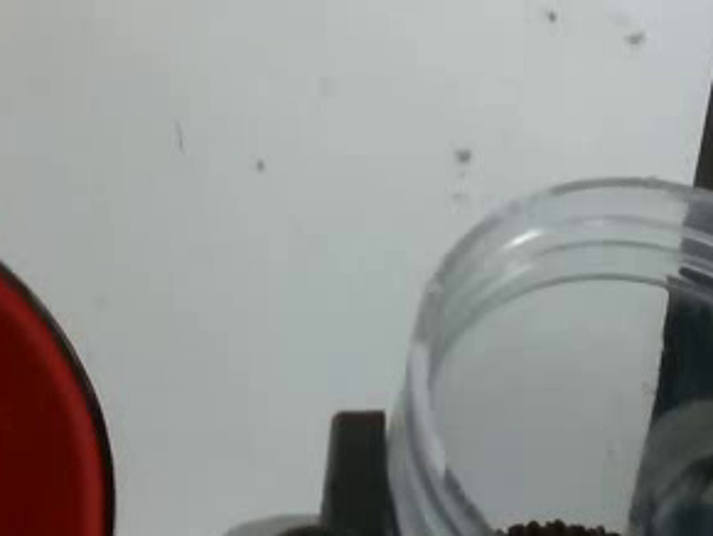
<question>What is the true 3D distance from the spot at [325, 35] to the spot at [315, 478]? Measure in m.</question>
<answer>about 0.177m</answer>
<question>What's the camera depth reading for the spot at [601, 8]? Measure in m.</question>
<answer>about 0.655m</answer>
<question>If you stretched a string from the spot at [8, 429] straight to the spot at [185, 180], how long would it be? Measure in m.</question>
<answer>about 0.137m</answer>
<question>Does the spot at [8, 429] appear deeper in the image than the spot at [315, 478]? Write 1 for yes and 0 for no.</question>
<answer>0</answer>
<question>Roughly how far is the spot at [507, 82] from the spot at [601, 8] in the actual scene? Measure in m.</question>
<answer>about 0.079m</answer>
<question>Is it more than 0.9m from the camera to the spot at [185, 180]? Write 1 for yes and 0 for no.</question>
<answer>0</answer>
<question>Check if the spot at [507, 82] is closer to camera than the spot at [124, 389]. Write 1 for yes and 0 for no.</question>
<answer>0</answer>
<question>what is distance of the spot at [325, 35] to the camera
Measure in m.</question>
<answer>about 0.562m</answer>
